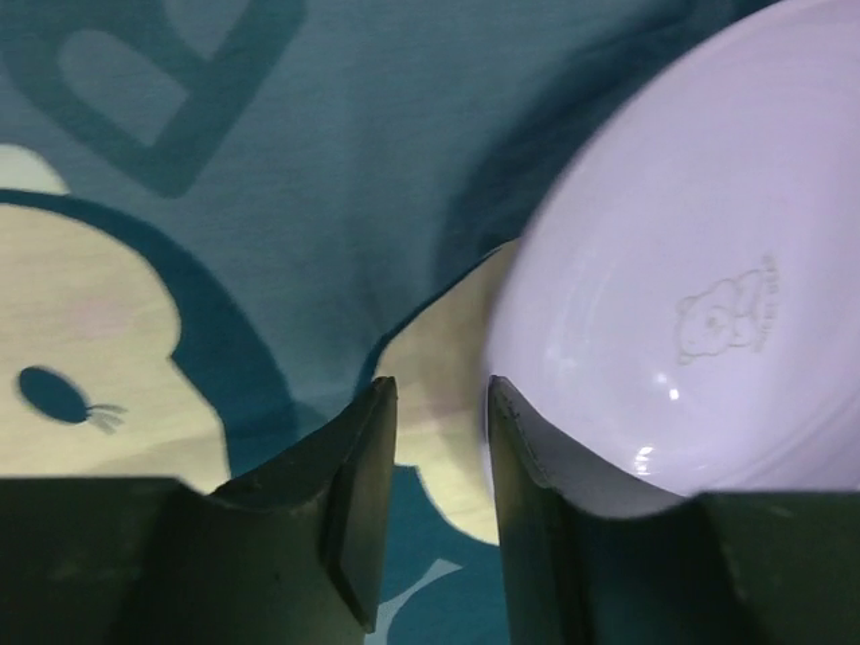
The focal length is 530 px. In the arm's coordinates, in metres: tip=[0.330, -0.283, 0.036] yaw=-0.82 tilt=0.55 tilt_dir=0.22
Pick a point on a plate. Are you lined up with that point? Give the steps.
Plate: at (699, 269)
Where the gripper would land: (428, 370)
Error right in the picture ≈ 0.089 m
Error up in the picture ≈ 0.026 m
Picture right, in the arm's axes = (cos(yaw), sin(yaw)) = (cos(-0.82), sin(-0.82)) = (0.682, -0.731)
Picture up, in the arm's axes = (-sin(yaw), cos(yaw)) = (0.731, 0.682)
Move = error right × picture right + error up × picture up = 0.089 × (0.682, -0.731) + 0.026 × (0.731, 0.682) = (0.080, -0.047) m
Goal = tip + move = (0.330, -0.283) + (0.080, -0.047) = (0.410, -0.330) m
Distance to move = √(0.080² + (-0.047)²) = 0.093 m
Lined up (within 0.02 m)? 0.093 ≥ 0.02, so no
